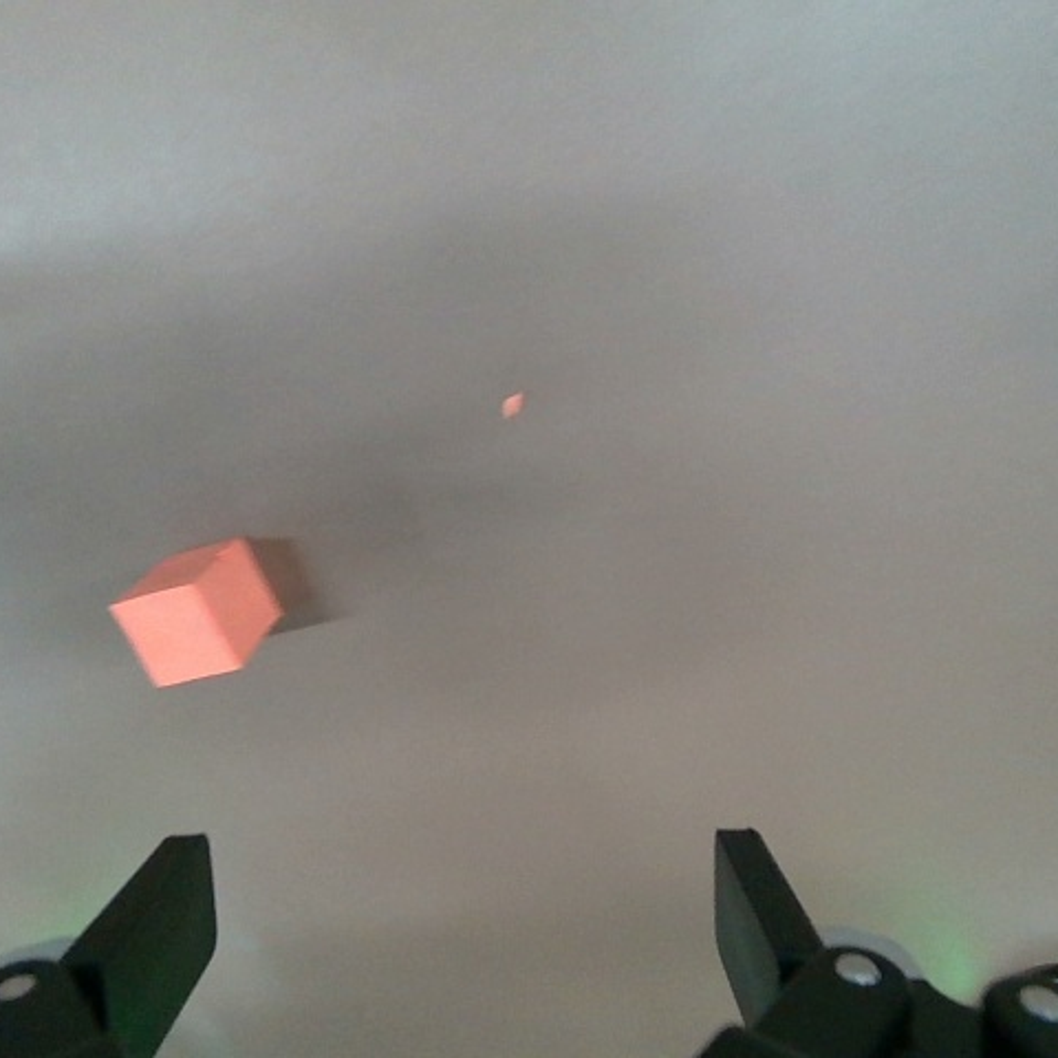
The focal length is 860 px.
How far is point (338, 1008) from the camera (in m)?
0.73
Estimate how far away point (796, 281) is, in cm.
41.7
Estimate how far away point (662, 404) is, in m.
0.46
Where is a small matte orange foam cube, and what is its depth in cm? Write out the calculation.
Position in the image: (203, 607)
Opposite edges: (135, 649), (268, 580)
Apparent size = sqrt((268 - 135)^2 + (649 - 580)^2) = 150 px
Actual size: about 8.7 cm
Depth = focal length * actual size / apparent size = 860 * 8.7 / 150 = 49.9 cm
